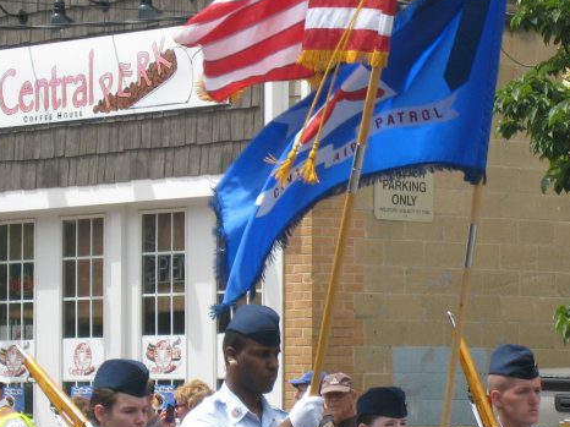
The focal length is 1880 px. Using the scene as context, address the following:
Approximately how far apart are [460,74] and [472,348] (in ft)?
29.7

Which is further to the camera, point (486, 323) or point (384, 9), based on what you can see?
point (486, 323)

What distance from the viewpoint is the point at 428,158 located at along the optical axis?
7.98 m

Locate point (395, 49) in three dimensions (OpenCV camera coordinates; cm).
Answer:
(50, -73, 840)

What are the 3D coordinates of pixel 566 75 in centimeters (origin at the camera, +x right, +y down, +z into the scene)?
(167, -82, 1110)

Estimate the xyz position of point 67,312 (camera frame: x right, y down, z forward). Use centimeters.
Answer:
(-208, 95, 1810)

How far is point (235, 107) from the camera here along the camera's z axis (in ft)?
54.7

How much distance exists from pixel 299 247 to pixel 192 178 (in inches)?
57.3

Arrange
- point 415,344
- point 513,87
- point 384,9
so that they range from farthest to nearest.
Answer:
point 415,344 → point 513,87 → point 384,9

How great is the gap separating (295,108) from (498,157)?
28.8 feet

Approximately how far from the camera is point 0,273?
61.7 feet

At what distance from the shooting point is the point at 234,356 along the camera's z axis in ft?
22.0

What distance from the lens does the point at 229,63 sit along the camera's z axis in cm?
854

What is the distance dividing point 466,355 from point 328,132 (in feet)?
4.27

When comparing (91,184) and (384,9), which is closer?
(384,9)

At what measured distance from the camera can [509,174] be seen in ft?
56.2

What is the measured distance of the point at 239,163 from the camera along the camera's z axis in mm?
8393

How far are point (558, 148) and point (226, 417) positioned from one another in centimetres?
475

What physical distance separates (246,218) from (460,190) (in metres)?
8.93

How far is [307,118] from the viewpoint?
8.23m

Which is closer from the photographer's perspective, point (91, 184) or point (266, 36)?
point (266, 36)

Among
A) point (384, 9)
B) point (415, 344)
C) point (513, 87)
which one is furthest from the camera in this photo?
point (415, 344)

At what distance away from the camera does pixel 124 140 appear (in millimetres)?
17546
